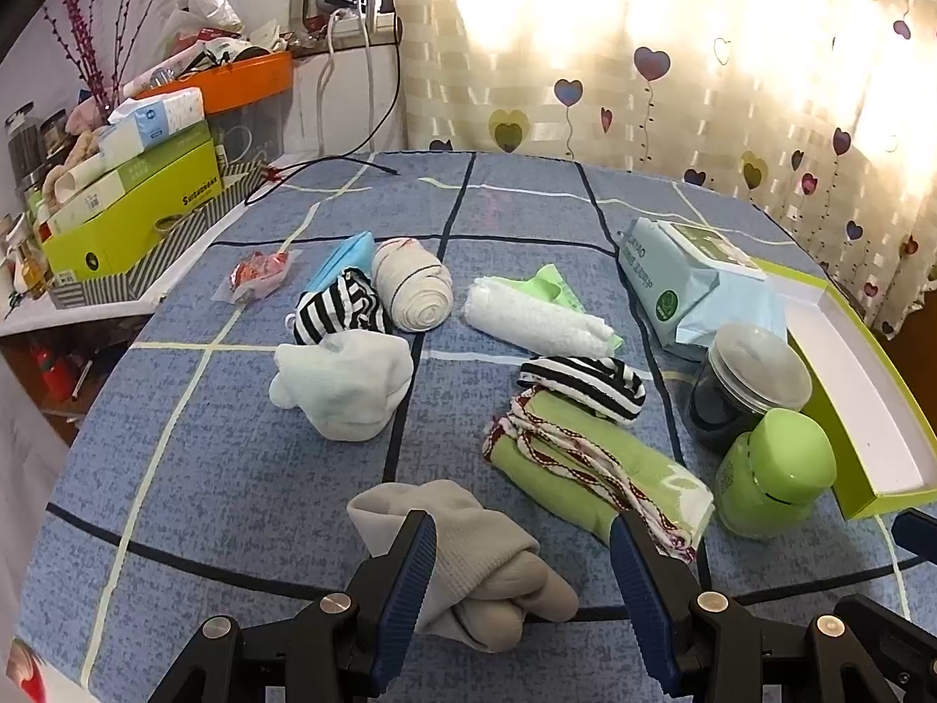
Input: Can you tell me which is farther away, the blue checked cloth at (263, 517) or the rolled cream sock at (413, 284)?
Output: the rolled cream sock
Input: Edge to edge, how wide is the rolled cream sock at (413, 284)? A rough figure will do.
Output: approx. 5 cm
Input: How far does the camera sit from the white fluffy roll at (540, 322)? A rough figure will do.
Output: approx. 25 cm
